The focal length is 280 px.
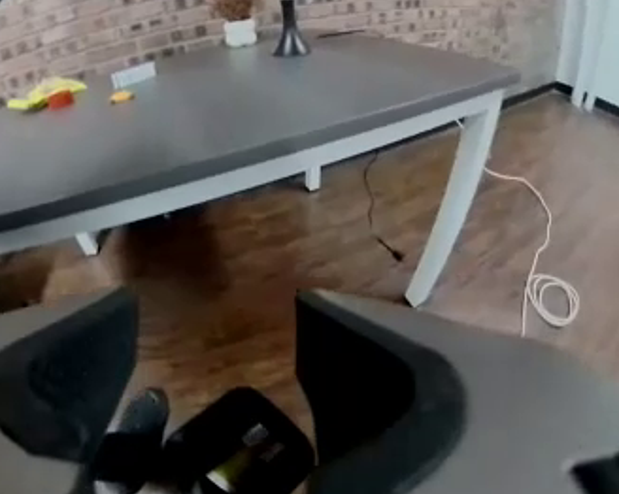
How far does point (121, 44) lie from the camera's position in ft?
2.238

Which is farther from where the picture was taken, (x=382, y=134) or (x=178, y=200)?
(x=382, y=134)

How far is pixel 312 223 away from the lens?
129.4 cm

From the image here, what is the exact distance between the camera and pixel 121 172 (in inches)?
9.45

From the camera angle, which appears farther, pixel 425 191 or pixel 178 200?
pixel 425 191

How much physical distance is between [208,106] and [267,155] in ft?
0.507

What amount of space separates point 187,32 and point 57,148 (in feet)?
2.714

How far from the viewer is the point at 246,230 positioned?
1244 mm

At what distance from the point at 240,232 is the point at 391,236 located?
635mm

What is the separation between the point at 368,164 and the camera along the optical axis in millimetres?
1576

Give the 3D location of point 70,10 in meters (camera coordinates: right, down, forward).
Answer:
(-0.776, -0.781, 0.500)

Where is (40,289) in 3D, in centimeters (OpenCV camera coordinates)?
(-110.0, 27.9, 90.6)

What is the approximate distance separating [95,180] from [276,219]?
1.079 m

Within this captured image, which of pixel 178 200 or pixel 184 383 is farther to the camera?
pixel 184 383

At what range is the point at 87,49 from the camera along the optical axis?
0.629 meters

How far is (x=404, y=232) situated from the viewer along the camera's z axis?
1.269 meters

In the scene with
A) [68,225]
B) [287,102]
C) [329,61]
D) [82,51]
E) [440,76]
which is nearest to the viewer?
[68,225]

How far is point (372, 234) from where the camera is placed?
1.259 metres

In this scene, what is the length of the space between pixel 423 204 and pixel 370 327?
1.418 m

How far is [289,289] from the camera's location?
106.8 centimetres

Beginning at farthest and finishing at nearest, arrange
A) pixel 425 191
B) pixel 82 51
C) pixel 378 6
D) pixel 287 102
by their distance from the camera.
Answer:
pixel 425 191, pixel 378 6, pixel 82 51, pixel 287 102

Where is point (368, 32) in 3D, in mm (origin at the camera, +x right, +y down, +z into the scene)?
(350, -951, 1131)

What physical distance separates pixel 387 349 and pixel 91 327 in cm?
7.3
